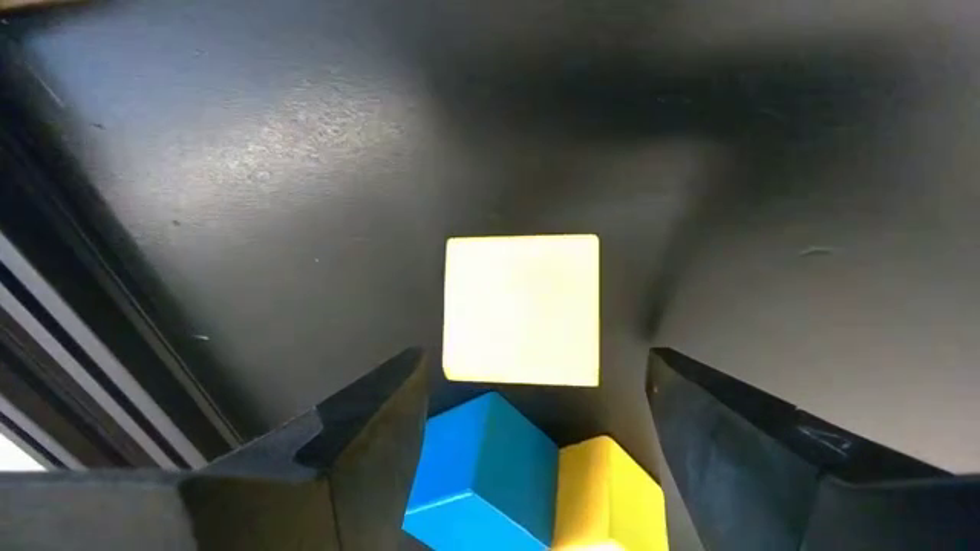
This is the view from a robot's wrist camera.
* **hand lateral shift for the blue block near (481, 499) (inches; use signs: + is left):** +0.5
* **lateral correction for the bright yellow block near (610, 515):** right
